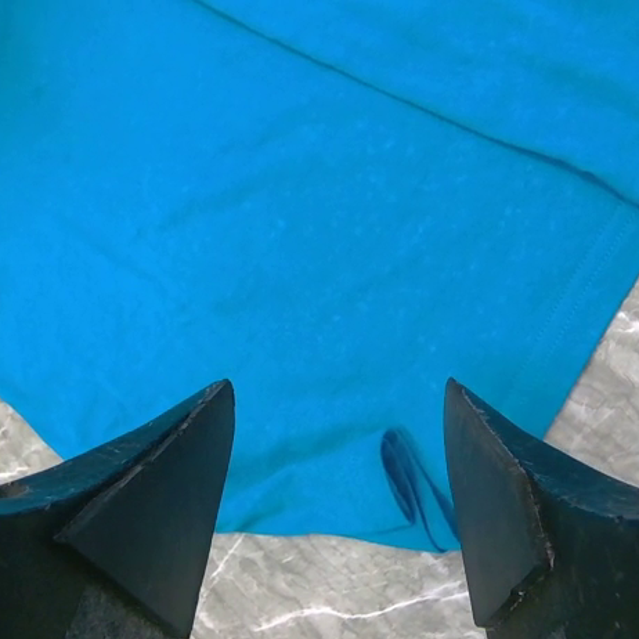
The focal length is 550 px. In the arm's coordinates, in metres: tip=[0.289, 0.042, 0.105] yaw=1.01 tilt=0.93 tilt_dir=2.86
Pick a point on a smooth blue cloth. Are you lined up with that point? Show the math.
Smooth blue cloth: at (336, 206)
Where the gripper would land, going straight down: (421, 372)
Offset right in the image ≈ -0.039 m
Offset up in the image ≈ 0.076 m
Image right, in the arm's axes = (cos(yaw), sin(yaw)) = (cos(1.01), sin(1.01)) = (0.532, 0.847)
Image up, in the arm's axes = (-sin(yaw), cos(yaw)) = (-0.847, 0.532)
Move = offset right · image right + offset up · image up = -0.039 · (0.532, 0.847) + 0.076 · (-0.847, 0.532) = (-0.085, 0.007) m
Target = tip + move = (0.289, 0.042) + (-0.085, 0.007) = (0.204, 0.049) m
Distance to move = √((-0.085)² + 0.007²) = 0.085 m
Lined up (within 0.02 m)? 0.085 ≥ 0.02, so no
